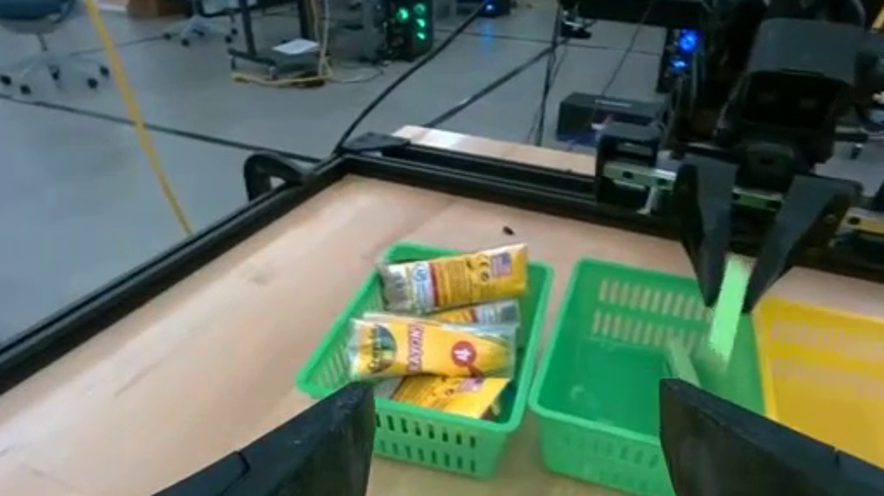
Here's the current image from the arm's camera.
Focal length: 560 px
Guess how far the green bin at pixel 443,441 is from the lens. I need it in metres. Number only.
0.282

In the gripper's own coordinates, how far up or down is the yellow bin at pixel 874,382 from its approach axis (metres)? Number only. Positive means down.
+0.110

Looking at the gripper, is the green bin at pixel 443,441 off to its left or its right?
left

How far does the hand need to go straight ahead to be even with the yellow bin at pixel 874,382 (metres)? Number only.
0.212

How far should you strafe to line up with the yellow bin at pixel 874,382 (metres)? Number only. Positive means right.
+0.246

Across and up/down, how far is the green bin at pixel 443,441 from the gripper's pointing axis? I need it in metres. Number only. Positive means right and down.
[-0.019, +0.107]

